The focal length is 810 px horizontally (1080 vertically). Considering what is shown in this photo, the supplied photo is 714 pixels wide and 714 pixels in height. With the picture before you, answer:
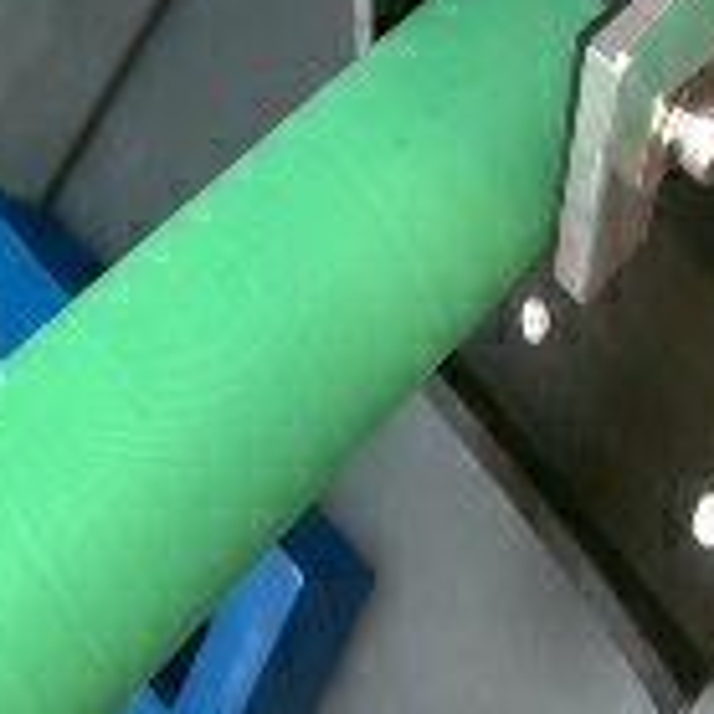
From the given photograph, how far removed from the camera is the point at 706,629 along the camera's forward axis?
0.780 feet

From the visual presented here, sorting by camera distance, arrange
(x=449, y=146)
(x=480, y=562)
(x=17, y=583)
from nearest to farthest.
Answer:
1. (x=17, y=583)
2. (x=449, y=146)
3. (x=480, y=562)

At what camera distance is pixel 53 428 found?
0.118m

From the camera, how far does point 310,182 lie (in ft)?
0.438

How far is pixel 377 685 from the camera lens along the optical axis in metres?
0.297

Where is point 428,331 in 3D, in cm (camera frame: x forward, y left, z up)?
(13.6, -1.2, 0.3)

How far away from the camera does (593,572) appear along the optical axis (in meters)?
0.206

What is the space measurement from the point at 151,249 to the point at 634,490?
0.177m

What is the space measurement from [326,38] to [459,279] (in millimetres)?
235

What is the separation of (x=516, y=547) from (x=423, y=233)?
0.542ft

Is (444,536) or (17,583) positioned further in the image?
(444,536)

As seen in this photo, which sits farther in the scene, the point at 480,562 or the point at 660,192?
the point at 480,562

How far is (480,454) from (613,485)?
0.057 m

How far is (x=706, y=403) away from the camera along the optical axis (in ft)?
0.806

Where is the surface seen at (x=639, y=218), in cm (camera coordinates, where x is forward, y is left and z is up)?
(13.6, -4.9, 1.8)

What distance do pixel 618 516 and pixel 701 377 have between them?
4.3cm

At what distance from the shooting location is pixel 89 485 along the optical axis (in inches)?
4.59

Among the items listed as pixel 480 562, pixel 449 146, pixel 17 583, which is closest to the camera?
pixel 17 583

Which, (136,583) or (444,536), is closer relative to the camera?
(136,583)

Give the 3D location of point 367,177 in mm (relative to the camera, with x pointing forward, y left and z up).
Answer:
(133, -2, 22)

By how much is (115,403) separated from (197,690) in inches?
6.88

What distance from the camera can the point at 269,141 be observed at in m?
0.143

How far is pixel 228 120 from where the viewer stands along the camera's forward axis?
1.216 ft
